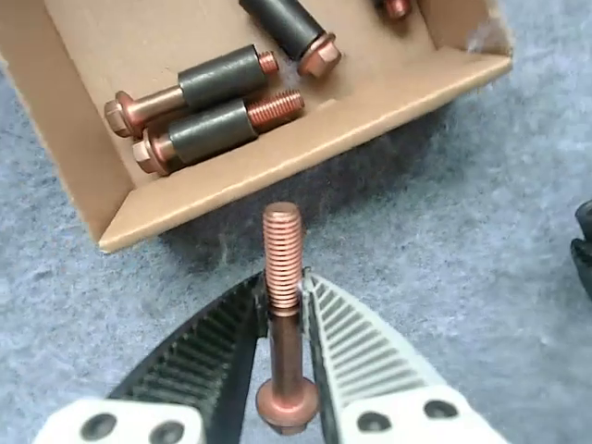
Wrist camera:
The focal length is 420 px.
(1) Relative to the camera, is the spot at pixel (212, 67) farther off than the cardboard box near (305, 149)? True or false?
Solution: true
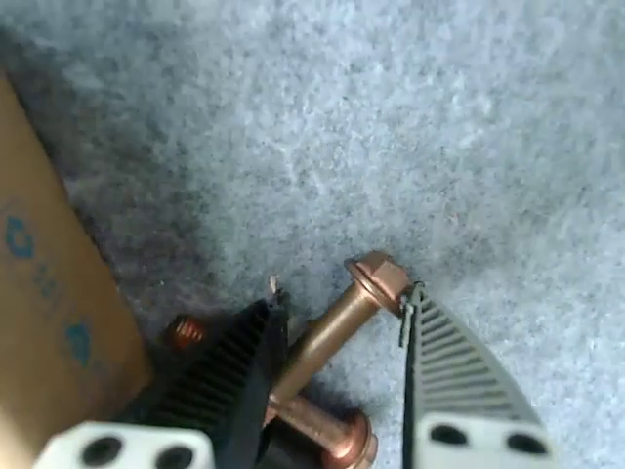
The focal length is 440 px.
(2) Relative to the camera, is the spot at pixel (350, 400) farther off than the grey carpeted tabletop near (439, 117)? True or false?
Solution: true
